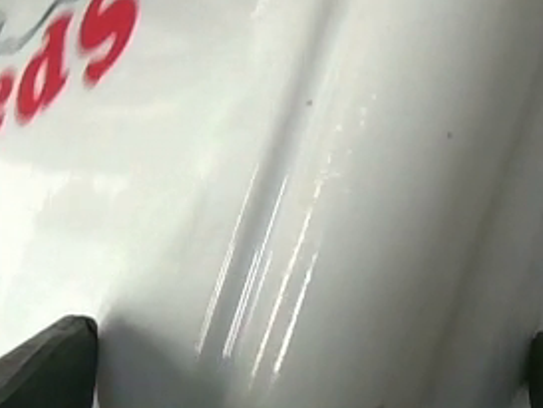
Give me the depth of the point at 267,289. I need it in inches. ~4.9 in
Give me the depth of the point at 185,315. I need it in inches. ~5.4 in
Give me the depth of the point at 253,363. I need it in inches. ~4.9 in
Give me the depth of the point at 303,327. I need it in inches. ~4.8 in
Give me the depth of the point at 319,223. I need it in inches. ~4.8 in
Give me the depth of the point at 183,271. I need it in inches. ~5.5 in
